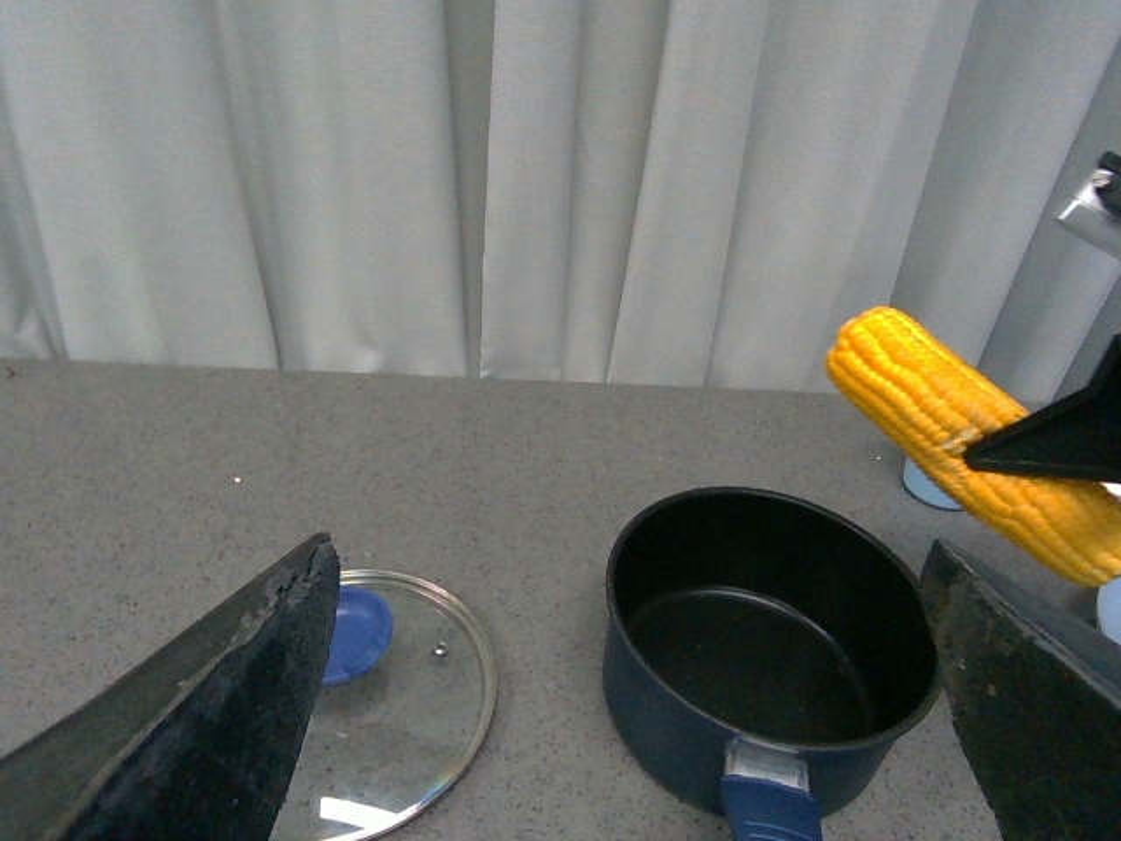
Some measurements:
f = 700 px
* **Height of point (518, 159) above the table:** 21 centimeters.
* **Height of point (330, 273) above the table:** 10 centimeters.
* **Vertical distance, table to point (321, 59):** 27 centimeters.
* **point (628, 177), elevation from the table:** 20 centimeters.
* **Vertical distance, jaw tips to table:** 28 centimeters.
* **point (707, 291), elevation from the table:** 11 centimeters.
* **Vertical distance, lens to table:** 35 centimeters.
